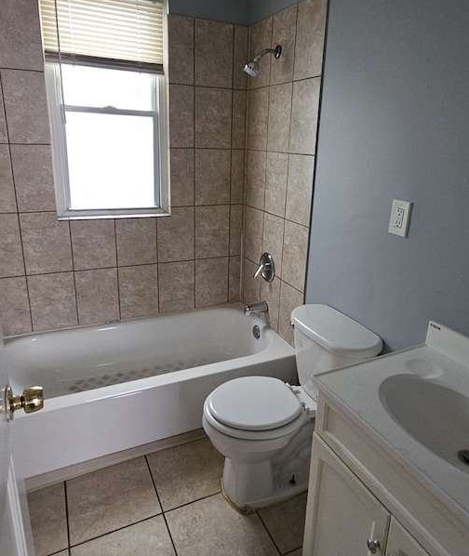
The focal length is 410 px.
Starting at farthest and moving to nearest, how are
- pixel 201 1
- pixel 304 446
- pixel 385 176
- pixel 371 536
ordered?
pixel 201 1, pixel 304 446, pixel 385 176, pixel 371 536

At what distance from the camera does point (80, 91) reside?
221 centimetres

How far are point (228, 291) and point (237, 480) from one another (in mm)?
1337

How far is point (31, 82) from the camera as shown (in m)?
2.02

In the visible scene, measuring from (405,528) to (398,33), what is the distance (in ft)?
4.95

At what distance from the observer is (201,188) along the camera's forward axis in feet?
8.27

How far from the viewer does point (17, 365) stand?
2275 millimetres

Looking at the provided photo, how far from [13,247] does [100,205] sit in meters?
0.53

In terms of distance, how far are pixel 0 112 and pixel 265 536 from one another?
89.0 inches

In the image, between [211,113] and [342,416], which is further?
[211,113]

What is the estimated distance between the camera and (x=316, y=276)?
2003 mm

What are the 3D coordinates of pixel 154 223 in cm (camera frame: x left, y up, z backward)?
(49, 33, -247)

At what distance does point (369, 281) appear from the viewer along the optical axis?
1.66 m

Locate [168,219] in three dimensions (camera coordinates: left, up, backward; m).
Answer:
(0.40, 0.36, -2.50)

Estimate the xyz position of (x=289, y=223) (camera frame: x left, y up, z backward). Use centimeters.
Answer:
(-29, 29, -216)

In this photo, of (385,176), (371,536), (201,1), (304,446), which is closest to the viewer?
(371,536)

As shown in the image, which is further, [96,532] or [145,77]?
[145,77]

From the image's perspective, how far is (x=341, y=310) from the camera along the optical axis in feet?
6.07

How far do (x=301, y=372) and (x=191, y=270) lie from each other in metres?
1.12

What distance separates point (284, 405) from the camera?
1.64m

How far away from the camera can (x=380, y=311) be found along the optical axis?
1.62 meters

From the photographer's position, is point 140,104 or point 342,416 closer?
point 342,416

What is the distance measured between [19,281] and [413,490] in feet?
6.98
